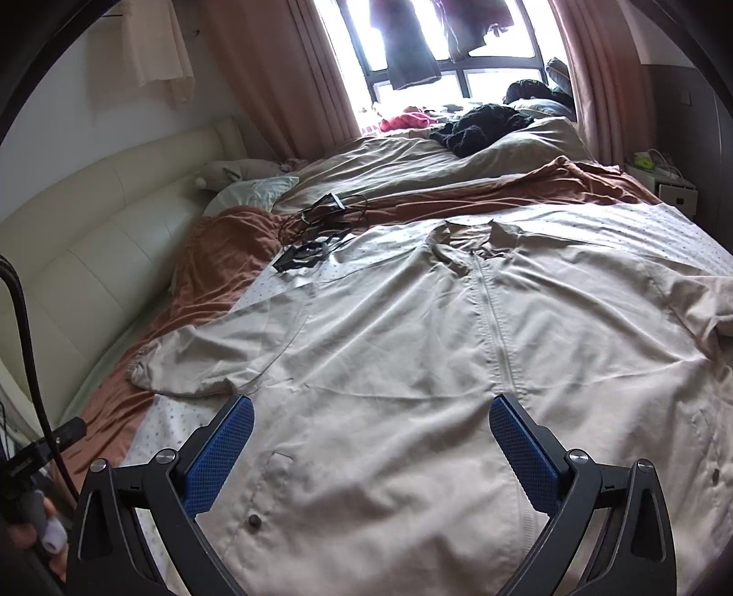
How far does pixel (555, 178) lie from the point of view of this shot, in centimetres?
66.2 centimetres
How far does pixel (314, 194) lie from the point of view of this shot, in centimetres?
99.6 centimetres
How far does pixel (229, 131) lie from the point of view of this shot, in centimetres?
123.9 centimetres
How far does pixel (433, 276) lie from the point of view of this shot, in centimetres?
45.9 centimetres
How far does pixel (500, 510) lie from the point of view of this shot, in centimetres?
15.4 centimetres
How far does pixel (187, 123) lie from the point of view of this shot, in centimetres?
101.5 centimetres
